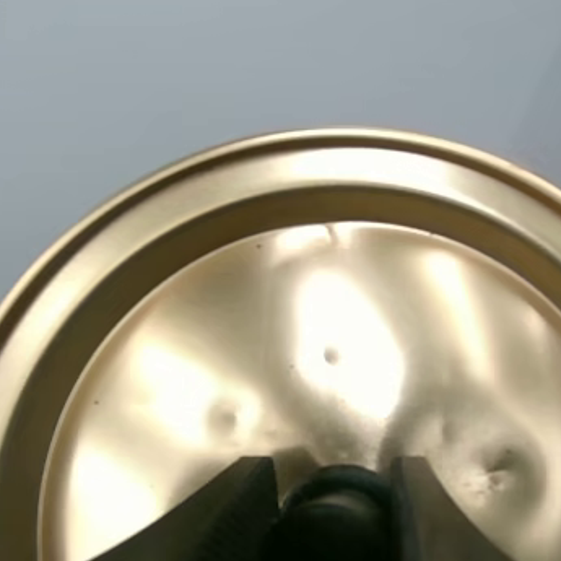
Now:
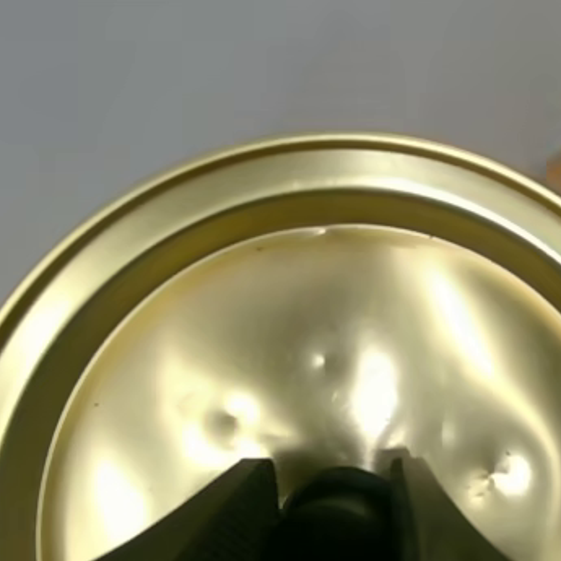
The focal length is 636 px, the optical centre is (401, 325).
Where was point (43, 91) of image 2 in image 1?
hidden
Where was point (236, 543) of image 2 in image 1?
on the gripper
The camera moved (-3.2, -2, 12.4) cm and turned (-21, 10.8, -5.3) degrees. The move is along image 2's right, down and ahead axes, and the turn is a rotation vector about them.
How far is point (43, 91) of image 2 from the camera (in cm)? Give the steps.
In image 1: hidden, so can't triangulate
Estimated depth: about 27.9 cm
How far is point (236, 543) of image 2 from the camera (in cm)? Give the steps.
In image 1: it moves with the camera, so can't triangulate
Estimated depth: about 10.0 cm
